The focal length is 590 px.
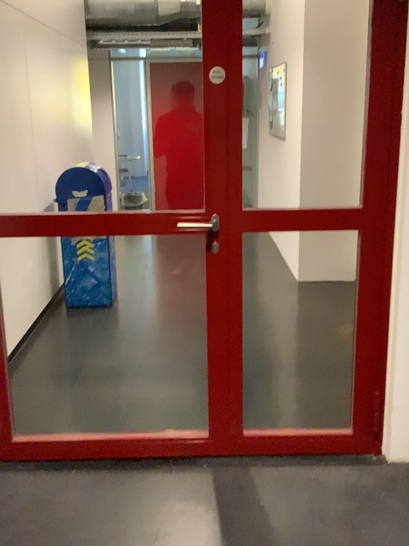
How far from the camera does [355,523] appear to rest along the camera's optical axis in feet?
7.21

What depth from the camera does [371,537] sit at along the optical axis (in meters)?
2.13

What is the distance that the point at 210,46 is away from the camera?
2161mm

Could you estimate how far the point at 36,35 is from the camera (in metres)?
4.21

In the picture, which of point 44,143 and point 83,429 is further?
point 44,143

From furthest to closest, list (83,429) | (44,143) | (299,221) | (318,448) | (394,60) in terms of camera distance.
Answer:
(44,143) > (83,429) > (318,448) > (299,221) > (394,60)

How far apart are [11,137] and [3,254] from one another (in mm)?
721

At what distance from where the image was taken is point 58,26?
480 centimetres

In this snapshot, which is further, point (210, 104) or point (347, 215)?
point (347, 215)

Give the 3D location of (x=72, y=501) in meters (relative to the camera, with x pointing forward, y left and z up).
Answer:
(2.35, 0.52, -0.89)

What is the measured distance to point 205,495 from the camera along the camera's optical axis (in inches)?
93.1

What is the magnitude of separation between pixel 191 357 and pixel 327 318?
3.85ft

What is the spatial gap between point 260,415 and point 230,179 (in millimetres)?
1260

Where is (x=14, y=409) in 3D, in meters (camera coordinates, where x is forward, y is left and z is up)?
(3.00, 0.96, -0.69)

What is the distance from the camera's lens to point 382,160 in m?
2.30

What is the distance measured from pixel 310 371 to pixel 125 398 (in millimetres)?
1085

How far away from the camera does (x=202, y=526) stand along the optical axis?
7.21 ft

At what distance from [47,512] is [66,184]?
103 inches

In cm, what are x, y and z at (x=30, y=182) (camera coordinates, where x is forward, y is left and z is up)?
(421, 124, 65)

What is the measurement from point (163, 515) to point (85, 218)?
1.18 meters

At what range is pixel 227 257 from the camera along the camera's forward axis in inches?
94.5

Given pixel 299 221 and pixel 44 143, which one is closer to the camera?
pixel 299 221

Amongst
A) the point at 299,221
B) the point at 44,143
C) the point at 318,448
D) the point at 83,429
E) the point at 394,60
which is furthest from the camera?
the point at 44,143
